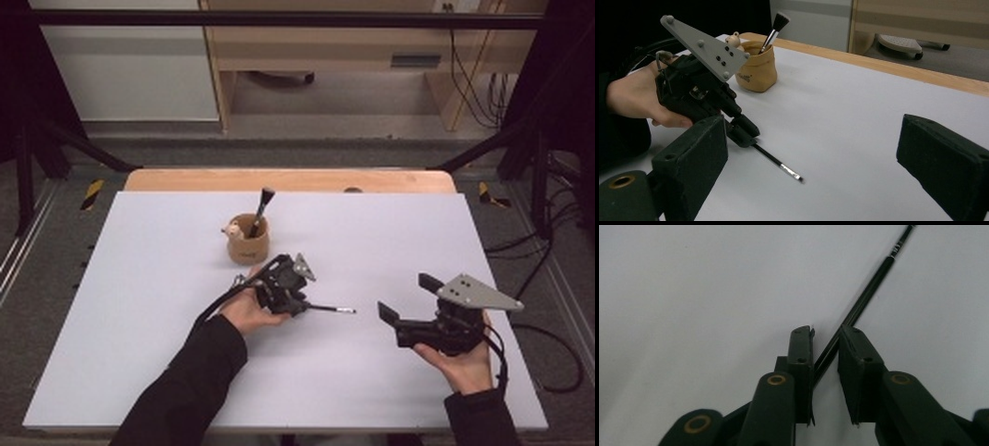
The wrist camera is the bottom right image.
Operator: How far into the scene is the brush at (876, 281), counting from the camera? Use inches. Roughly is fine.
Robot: 5 in
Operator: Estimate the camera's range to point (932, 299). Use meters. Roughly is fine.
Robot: 0.11 m
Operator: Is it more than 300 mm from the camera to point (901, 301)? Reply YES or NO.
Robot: NO
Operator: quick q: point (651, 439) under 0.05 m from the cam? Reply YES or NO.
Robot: NO
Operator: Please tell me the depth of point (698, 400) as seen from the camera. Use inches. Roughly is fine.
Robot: 4 in
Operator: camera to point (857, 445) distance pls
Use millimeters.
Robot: 100 mm
